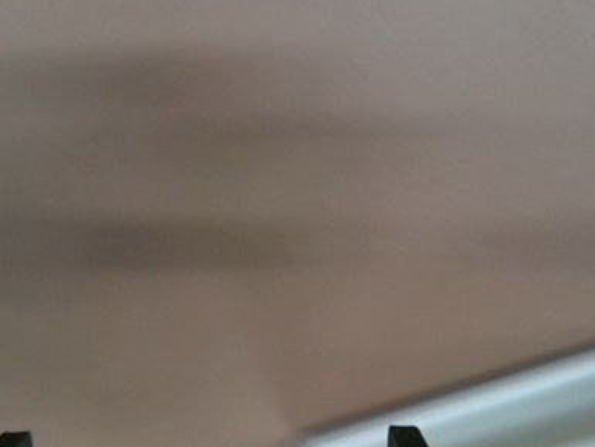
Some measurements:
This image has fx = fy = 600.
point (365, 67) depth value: 33.5cm
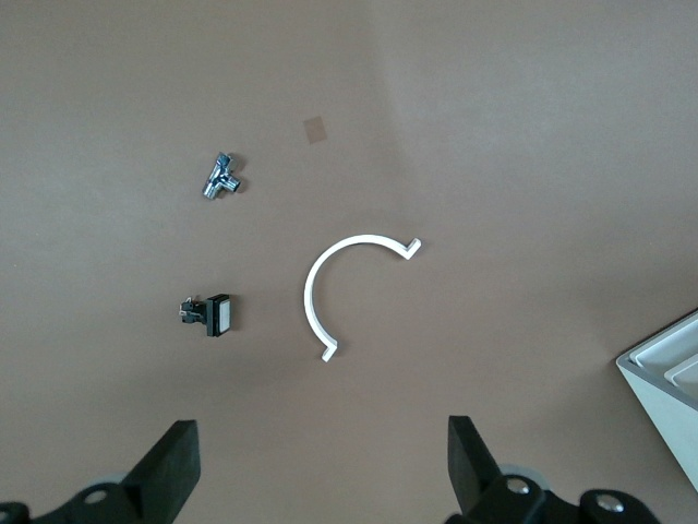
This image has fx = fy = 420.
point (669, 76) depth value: 51.1cm
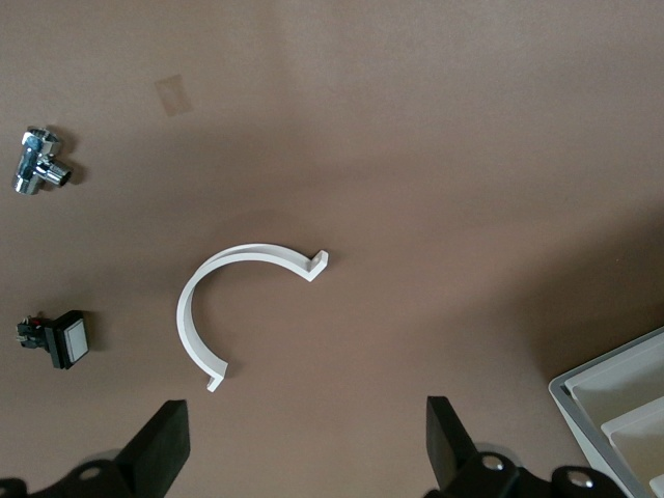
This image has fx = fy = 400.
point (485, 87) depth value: 34.3cm
